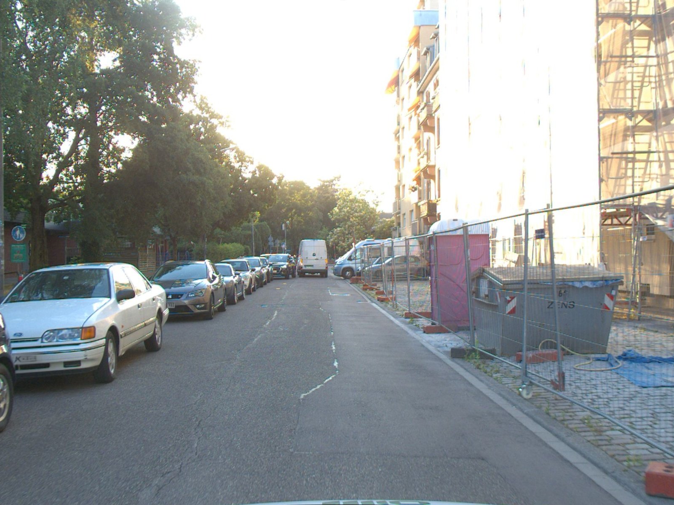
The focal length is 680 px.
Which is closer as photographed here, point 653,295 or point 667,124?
point 667,124

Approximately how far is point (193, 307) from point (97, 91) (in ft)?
39.3

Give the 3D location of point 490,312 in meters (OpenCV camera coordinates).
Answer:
(2.56, 0.95, 11.30)

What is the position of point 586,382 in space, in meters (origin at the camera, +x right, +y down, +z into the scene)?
(2.99, 1.49, 8.14)

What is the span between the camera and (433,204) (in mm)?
48451

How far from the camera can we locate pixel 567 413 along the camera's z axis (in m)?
6.57

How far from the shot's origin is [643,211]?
48.8 feet

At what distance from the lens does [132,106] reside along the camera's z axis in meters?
25.4

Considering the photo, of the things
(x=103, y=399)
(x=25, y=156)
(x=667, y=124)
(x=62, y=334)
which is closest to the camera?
(x=103, y=399)

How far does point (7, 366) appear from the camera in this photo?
237 inches

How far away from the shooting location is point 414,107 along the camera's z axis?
190 feet

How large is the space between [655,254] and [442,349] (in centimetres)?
919

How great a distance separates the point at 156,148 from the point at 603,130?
17.1 m

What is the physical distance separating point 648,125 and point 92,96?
61.5ft

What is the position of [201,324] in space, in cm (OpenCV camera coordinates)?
(-313, 158, 1577)

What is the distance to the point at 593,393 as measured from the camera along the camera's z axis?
7478 millimetres

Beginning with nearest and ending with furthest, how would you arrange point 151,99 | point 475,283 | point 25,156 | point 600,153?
point 475,283 < point 600,153 < point 25,156 < point 151,99

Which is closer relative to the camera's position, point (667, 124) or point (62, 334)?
point (62, 334)

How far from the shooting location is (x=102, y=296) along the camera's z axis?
29.6 ft

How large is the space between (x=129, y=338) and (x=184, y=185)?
19481mm

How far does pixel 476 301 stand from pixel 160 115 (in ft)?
63.1

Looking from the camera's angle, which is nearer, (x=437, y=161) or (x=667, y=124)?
(x=667, y=124)

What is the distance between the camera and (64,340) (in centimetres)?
765
